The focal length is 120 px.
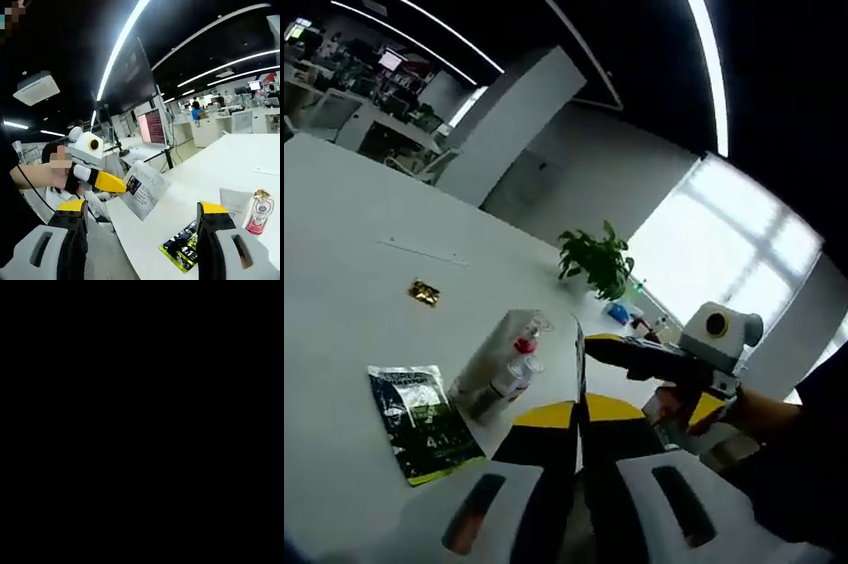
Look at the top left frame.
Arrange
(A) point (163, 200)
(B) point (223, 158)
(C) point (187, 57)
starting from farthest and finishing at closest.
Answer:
1. (C) point (187, 57)
2. (B) point (223, 158)
3. (A) point (163, 200)

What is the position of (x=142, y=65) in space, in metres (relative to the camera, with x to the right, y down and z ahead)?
(0.015, -0.396, 0.562)

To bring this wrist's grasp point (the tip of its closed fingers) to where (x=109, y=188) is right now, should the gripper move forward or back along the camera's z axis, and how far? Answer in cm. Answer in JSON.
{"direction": "forward", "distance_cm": 3.6}

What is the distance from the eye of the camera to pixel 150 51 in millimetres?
2624

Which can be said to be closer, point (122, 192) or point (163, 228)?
point (122, 192)

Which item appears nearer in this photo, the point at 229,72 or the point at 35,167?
the point at 35,167

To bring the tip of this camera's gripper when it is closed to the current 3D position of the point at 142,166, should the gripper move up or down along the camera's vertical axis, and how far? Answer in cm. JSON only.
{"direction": "up", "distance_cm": 2.6}

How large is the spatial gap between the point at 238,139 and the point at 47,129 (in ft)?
20.626

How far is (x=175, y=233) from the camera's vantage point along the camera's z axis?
0.877 feet

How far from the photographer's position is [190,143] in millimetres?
3618

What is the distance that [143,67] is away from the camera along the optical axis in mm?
560

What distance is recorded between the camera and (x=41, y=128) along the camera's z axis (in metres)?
4.297

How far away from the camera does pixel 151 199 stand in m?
0.134

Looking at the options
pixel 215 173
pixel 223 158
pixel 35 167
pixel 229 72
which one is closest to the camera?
pixel 35 167

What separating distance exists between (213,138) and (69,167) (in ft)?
9.277

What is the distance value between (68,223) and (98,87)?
4219 millimetres

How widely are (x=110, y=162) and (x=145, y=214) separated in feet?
5.873

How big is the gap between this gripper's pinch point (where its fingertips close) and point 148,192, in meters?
0.016

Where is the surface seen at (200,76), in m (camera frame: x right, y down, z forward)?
(2.588, -2.749, 4.273)

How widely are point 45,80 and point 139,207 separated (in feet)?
8.626

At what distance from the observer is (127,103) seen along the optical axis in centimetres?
92.8

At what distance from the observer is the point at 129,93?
83.2 cm

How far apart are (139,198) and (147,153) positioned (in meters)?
0.645

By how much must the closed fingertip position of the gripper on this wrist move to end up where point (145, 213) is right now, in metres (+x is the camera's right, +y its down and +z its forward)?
(-0.003, 0.029, 0.006)

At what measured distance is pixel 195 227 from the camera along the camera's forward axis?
0.259 m

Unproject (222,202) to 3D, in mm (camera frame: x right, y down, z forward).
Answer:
(136, 101, 149)

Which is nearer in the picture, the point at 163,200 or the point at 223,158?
the point at 163,200
